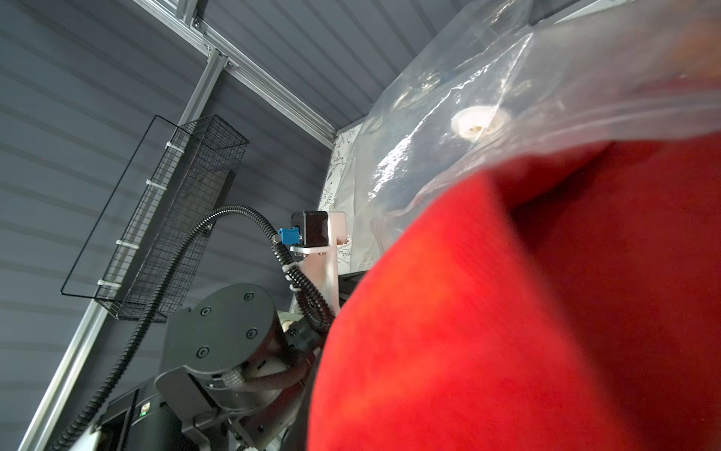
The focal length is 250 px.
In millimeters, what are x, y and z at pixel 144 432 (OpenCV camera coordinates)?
(-147, 139, 179)

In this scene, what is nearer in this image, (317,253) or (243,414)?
(243,414)

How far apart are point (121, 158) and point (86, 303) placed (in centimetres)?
27.2

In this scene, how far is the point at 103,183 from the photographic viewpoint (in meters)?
0.50

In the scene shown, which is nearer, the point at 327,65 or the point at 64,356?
the point at 64,356

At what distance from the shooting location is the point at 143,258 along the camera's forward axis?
0.53 metres

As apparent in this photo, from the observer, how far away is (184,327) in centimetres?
15.8

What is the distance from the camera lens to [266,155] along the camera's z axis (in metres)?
0.73

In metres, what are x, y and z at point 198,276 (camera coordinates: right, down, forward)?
(-0.360, 0.118, 0.593)

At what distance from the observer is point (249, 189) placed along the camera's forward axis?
0.69 meters

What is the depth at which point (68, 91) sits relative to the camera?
482mm

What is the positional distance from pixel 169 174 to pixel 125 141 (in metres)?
0.10

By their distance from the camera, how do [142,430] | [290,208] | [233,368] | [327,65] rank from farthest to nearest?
[290,208], [327,65], [142,430], [233,368]

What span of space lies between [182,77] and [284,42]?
260 millimetres

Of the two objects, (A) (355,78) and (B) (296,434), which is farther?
(A) (355,78)

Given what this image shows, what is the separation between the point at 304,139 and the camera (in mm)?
811

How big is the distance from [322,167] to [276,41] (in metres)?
0.34

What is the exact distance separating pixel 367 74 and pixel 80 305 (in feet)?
2.47

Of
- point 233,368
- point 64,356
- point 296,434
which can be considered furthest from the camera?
point 64,356

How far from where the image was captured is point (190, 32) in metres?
0.61

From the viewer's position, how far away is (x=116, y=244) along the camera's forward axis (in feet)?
1.67

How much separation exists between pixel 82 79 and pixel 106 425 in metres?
0.61

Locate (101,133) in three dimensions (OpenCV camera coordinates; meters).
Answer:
(-0.504, -0.166, 0.508)
